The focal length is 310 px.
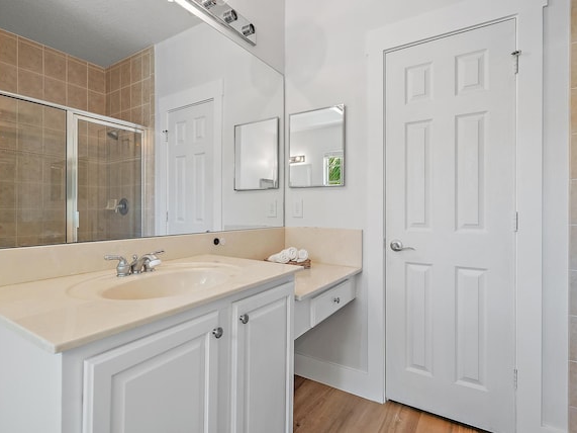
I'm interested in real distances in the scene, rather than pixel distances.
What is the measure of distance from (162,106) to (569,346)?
83.2 inches

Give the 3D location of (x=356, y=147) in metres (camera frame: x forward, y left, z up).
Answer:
(1.88, -0.41, 0.42)

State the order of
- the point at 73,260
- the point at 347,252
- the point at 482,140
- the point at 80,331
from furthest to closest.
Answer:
the point at 347,252 → the point at 482,140 → the point at 73,260 → the point at 80,331

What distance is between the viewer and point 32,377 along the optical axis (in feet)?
2.06

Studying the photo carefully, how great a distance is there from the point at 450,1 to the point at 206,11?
1.25 meters

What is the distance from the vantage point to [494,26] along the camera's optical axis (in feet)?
4.96

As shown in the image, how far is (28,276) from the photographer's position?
938 mm

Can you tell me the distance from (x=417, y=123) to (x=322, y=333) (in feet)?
4.58

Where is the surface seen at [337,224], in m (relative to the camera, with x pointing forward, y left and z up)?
(1.95, -0.30, -0.05)

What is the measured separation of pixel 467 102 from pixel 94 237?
1806mm

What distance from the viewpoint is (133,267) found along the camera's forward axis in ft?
3.62

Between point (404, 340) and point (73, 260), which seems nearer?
point (73, 260)

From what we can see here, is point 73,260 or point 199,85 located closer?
point 73,260

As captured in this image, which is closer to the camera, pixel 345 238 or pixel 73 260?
pixel 73 260

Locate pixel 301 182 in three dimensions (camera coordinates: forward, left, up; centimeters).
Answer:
(208, -9, 23)

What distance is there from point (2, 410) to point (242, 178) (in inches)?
56.5

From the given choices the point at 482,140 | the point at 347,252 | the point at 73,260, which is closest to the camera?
the point at 73,260

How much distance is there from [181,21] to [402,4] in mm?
1206

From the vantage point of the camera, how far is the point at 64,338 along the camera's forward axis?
0.55m

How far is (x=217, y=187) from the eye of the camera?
1.72m

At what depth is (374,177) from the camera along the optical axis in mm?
1800

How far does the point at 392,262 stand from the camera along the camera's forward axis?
1786 mm

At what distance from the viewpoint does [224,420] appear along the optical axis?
3.09 feet
